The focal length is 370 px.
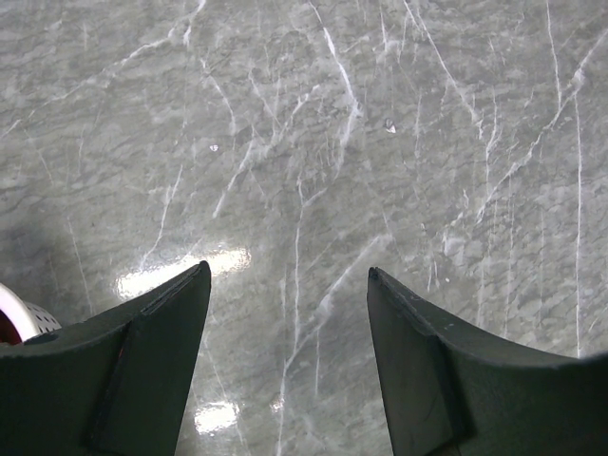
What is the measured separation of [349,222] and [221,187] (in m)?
0.124

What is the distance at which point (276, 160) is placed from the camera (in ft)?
1.172

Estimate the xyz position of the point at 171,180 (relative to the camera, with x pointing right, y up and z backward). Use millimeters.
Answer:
(-121, 46, -343)

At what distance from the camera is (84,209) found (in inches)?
12.99

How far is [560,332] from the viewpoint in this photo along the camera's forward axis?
14.30 inches

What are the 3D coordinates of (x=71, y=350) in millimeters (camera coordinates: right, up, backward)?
(-40, -21, -64)

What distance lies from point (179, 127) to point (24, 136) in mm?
137

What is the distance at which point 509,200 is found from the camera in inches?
14.91

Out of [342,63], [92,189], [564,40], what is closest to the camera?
[92,189]

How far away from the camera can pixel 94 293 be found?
0.320m

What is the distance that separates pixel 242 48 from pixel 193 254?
21.0cm

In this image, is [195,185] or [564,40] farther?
[564,40]

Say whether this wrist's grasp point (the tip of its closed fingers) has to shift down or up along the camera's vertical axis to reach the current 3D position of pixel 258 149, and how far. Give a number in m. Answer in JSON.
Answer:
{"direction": "up", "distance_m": 0.095}

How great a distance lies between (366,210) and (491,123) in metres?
0.170

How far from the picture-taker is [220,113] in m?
0.358

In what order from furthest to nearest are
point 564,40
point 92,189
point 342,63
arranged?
point 564,40
point 342,63
point 92,189

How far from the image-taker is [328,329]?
0.338 meters

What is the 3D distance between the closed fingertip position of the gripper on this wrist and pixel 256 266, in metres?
0.194

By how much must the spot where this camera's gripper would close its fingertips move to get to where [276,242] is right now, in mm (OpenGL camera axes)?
(-18, 6, -196)

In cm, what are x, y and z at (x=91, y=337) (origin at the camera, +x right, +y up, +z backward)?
(-4.3, -2.2, -7.5)

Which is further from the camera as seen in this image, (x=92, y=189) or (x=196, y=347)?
(x=92, y=189)

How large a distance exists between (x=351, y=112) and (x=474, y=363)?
0.346 metres

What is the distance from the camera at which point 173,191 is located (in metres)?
0.341

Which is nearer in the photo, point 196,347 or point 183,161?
point 196,347

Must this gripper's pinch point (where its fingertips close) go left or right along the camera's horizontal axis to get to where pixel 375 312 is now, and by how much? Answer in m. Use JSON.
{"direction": "right", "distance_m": 0.032}

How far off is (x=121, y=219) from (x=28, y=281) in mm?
92

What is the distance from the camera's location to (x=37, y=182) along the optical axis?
32.9cm
